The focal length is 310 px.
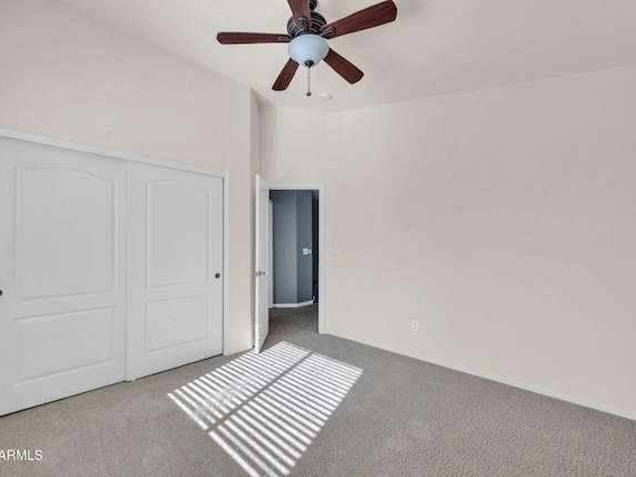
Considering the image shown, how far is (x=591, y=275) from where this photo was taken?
251 centimetres

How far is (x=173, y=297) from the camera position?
119 inches

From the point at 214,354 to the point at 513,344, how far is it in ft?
9.68

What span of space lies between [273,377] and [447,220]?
231 centimetres

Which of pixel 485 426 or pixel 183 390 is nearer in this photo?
pixel 485 426

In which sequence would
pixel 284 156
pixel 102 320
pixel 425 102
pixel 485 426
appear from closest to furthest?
pixel 485 426
pixel 102 320
pixel 425 102
pixel 284 156

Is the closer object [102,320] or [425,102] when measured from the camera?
[102,320]

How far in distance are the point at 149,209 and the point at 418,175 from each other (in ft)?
8.96

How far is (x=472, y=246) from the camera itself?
10.1 ft

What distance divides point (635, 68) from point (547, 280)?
175cm

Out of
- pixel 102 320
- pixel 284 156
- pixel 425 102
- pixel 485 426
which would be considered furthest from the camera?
pixel 284 156

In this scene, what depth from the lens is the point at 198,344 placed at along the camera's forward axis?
3204mm

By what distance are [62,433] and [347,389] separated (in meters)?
2.03

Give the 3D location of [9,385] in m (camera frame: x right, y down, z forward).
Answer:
(-2.18, 1.04, 2.21)

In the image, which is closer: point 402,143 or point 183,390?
point 183,390

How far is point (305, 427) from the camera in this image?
2.15m

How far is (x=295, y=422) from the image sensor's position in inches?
86.6

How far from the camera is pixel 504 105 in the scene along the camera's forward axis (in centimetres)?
289

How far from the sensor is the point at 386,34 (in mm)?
2312

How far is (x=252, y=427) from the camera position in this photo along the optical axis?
2145mm

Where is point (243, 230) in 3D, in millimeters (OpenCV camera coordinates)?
(-831, -87, 3470)

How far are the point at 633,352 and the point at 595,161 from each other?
151cm

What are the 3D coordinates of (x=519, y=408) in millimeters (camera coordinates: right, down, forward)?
(1586, 1338, 2444)
